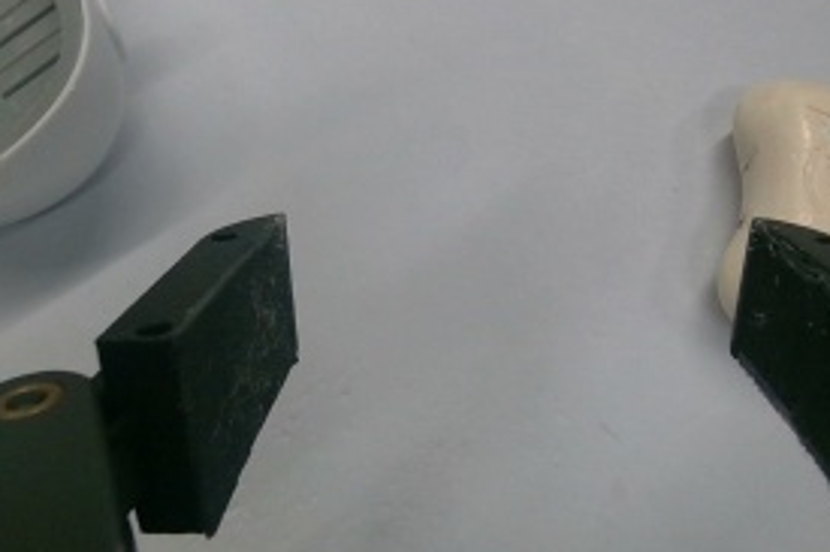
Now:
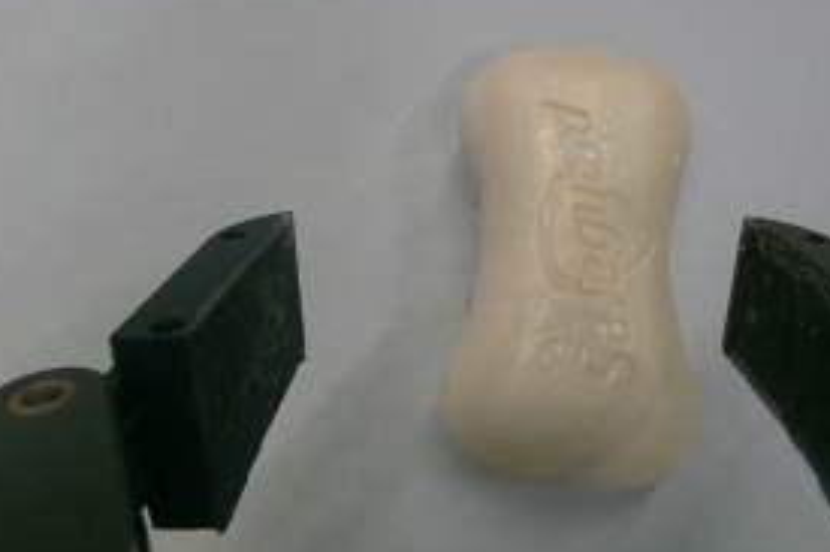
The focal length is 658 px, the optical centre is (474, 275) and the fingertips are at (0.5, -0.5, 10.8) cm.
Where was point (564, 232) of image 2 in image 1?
[820, 180]
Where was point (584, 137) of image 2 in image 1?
out of view
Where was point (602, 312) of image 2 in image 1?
out of view
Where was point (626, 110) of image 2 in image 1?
out of view
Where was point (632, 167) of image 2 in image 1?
out of view
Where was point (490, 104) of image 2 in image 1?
[766, 103]
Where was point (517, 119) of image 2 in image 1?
[788, 112]
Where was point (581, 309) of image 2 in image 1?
out of view
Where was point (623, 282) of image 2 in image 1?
out of view
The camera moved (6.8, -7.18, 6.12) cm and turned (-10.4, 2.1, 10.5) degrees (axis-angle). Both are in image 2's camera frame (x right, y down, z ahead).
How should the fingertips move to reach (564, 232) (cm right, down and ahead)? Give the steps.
In image 1: (820, 180)
Lens distortion: small
Corrected for the turn = (820, 180) rotated by (10.4, -2.1, -10.5) degrees = (772, -6)
Disparity in y = -6 − 232 = -238 px
Pixels from centre = -6 − 275 = -281 px
Depth = (focal length × move down − pixels from centre × move ahead) ÷ disparity = (658 × (-7.18) − (-281) × 6.12) ÷ (-238) = (-4724.44 − (-1719.72)) ÷ (-238) = -3004.72 ÷ (-238) = 12.6 cm
Right of the camera = (x − centre x) × depth ÷ focal length = (564 − 474) × 12.6 ÷ 658 = 1.7 cm
Down from the camera = (y − centre y) × depth ÷ focal length = (232 − 275) × 12.6 ÷ 658 = -0.8 cm
From the fingertips = (right, down, depth) − fingertips = (1.7, -0.8, 12.6) − (0.5, -0.5, 10.8) = (1.2, -0.3, 1.8) cm
Between the fingers? no
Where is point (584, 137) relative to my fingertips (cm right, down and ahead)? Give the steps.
In image 1: out of view, so can't triangulate
Depth ≈ 13.0 cm
Right of the camera = (x − centre x) × depth ÷ focal length = (584 − 474) × 13.0 ÷ 658 = 2.2 cm
Down from the camera = (y − centre y) × depth ÷ focal length = (137 − 275) × 13.0 ÷ 658 = -2.7 cm
From the fingertips = (right, down, depth) − fingertips = (2.2, -2.7, 13.0) − (0.5, -0.5, 10.8) = (1.7, -2.2, 2.2) cm
Between the fingers? no
